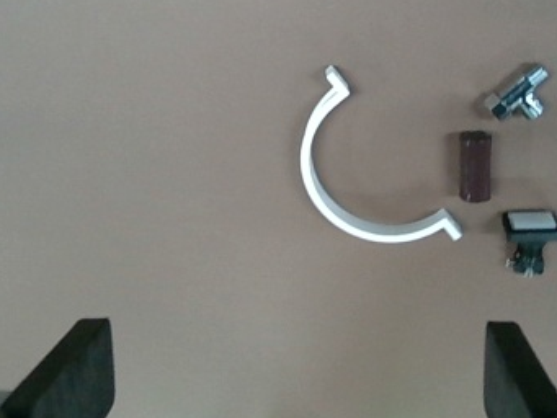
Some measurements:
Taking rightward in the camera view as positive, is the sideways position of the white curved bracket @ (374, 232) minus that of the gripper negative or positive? positive
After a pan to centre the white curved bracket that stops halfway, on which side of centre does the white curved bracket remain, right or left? right
